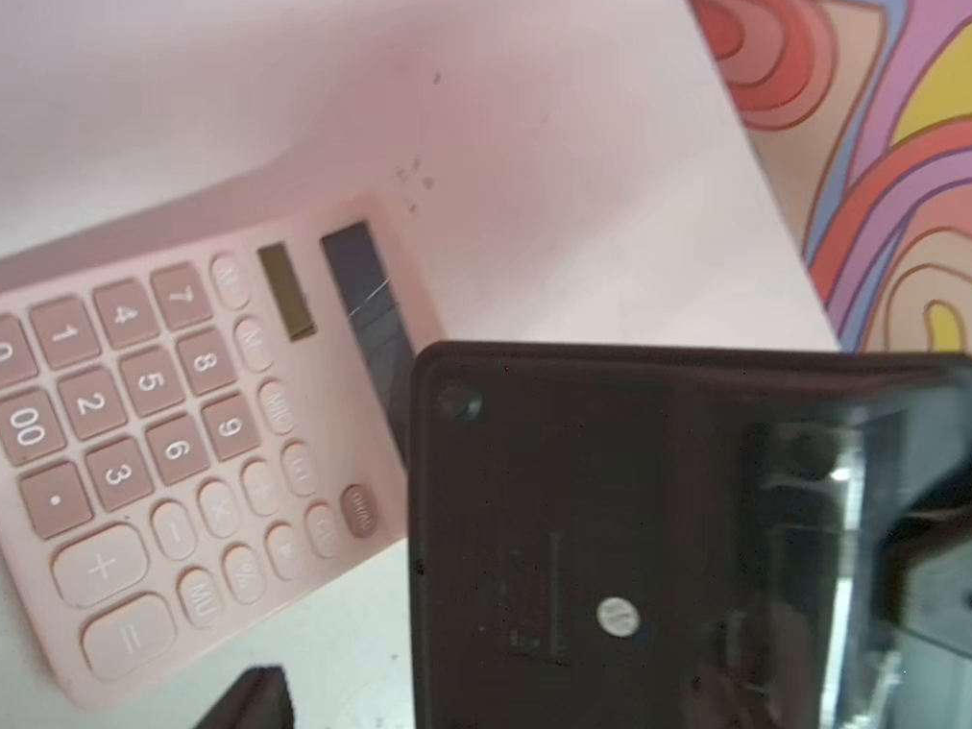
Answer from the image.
[request] If I tell someone standing where the camera is to look right of the black calculator seen at (562, 566) to find the pink calculator seen at (173, 455), is that correct advice?
(1) no
(2) yes
[reply] 1
[request] If the black calculator seen at (562, 566) slid into the pink calculator seen at (173, 455), which way would the pink calculator seen at (173, 455) get knocked from the camera's view, right or left?
(1) left
(2) right
[reply] 1
